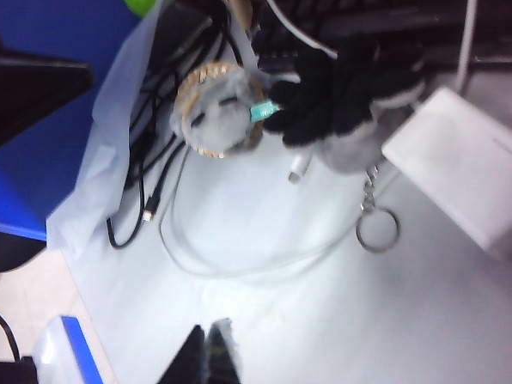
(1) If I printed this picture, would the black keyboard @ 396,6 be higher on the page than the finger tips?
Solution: Yes
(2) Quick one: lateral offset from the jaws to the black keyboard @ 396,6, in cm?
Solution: Right: 9 centimeters
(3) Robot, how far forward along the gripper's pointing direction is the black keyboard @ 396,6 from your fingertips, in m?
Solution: 0.17 meters
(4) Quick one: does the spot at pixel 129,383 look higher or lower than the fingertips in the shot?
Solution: Lower
